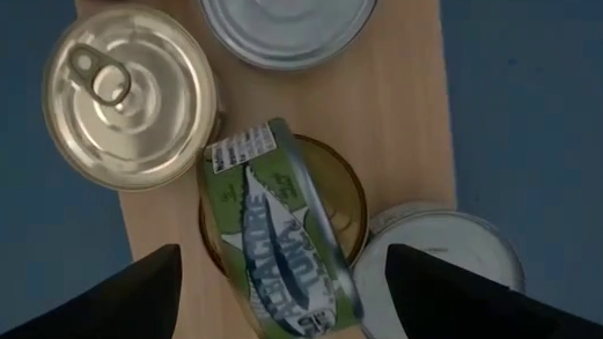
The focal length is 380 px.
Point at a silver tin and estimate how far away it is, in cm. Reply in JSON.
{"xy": [288, 19], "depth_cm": 15.5}
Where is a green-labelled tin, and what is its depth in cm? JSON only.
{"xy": [281, 253], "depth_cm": 11.0}
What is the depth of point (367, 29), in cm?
19.9
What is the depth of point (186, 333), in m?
0.236
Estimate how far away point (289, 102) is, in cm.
20.8
